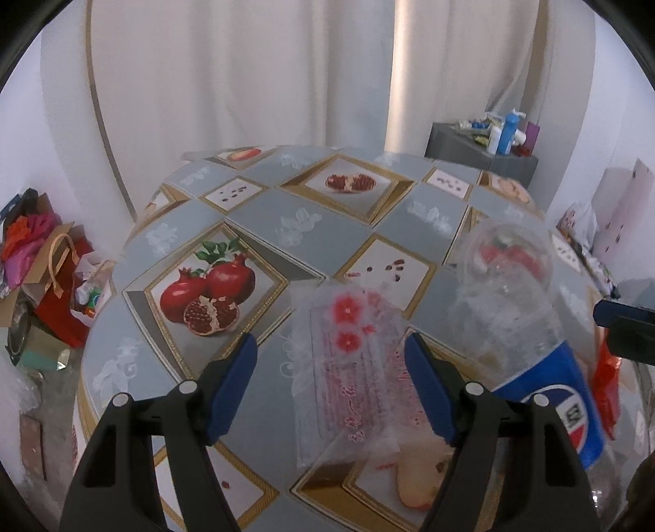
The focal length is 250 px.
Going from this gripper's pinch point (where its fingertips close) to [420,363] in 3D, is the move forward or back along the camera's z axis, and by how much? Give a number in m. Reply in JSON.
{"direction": "back", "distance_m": 0.036}

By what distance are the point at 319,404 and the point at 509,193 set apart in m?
0.399

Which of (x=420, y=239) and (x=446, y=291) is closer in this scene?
(x=446, y=291)

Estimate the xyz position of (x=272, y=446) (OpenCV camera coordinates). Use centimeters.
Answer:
(-3.1, 9.1, 11.2)

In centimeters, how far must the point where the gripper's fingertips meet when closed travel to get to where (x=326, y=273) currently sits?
7.3

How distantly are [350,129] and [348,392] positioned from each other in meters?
0.903

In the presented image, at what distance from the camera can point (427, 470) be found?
103 mm

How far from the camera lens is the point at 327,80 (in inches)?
27.95

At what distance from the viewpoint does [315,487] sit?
0.098 metres

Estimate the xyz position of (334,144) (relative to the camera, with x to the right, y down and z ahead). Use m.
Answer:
(0.022, -0.507, 0.863)

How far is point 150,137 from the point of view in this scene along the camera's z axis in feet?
2.095

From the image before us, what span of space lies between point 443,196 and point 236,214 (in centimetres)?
24.3

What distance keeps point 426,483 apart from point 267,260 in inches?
7.66

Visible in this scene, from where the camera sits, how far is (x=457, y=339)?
158 millimetres

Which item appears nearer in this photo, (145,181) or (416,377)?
(416,377)

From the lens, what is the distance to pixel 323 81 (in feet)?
2.323

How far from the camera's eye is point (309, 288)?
0.183 meters

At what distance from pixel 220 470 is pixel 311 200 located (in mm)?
250

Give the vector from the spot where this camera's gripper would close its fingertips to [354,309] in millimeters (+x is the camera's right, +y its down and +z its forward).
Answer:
(18, -13, 42)

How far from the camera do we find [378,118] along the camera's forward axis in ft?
2.500

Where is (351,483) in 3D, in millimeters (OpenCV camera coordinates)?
(12, 109, 100)

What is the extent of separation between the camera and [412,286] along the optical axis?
188 mm

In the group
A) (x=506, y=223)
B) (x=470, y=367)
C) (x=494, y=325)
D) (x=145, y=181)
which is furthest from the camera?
(x=145, y=181)

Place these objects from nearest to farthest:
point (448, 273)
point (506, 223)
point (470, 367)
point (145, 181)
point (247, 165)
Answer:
point (470, 367) < point (448, 273) < point (506, 223) < point (247, 165) < point (145, 181)

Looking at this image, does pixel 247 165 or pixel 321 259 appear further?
pixel 247 165

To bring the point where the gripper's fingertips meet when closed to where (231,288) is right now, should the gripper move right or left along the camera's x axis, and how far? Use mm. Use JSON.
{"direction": "left", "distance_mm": 73}

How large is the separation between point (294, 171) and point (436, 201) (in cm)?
18.0
